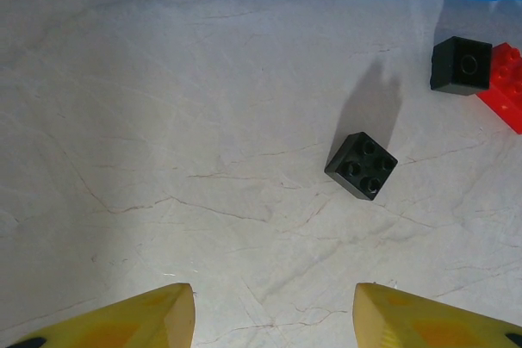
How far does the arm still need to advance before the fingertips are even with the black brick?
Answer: 4.7 in.
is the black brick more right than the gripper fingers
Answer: Yes.
